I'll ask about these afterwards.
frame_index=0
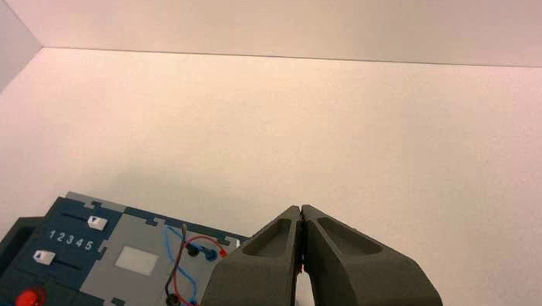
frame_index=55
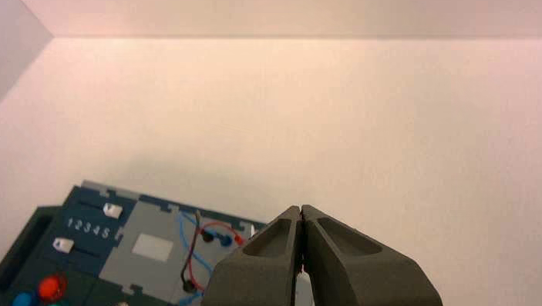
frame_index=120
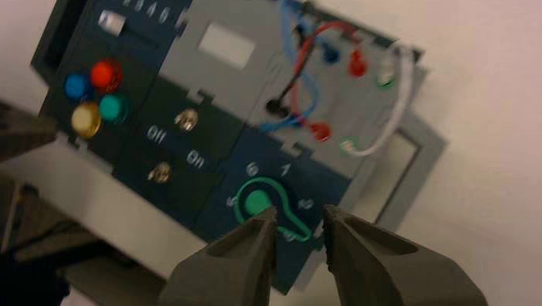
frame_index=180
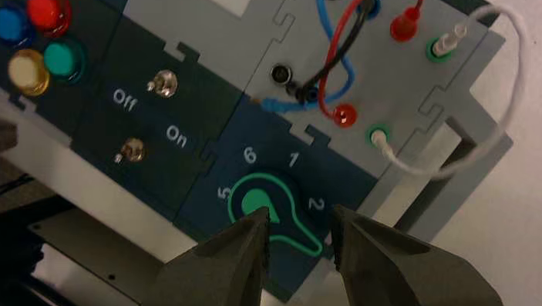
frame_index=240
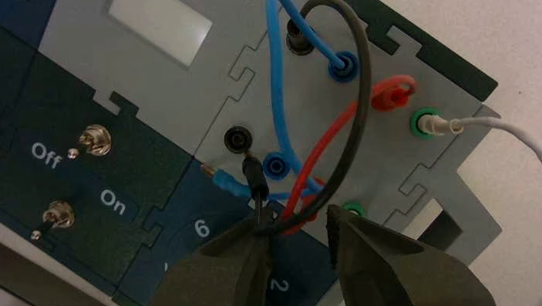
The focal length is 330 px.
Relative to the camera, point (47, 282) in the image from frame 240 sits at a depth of 47.0 cm.
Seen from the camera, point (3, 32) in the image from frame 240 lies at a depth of 17.6 cm.
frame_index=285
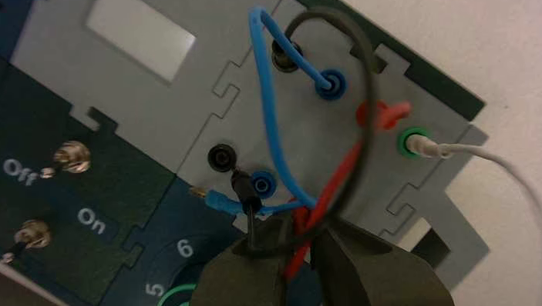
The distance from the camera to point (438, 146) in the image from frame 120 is 23.1 cm.
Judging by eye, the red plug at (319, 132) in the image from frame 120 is 25.6 cm from the camera.
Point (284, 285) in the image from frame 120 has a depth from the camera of 26.1 cm.
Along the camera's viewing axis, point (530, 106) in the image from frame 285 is 13.8 cm out.
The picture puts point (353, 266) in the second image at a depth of 8.0 cm.
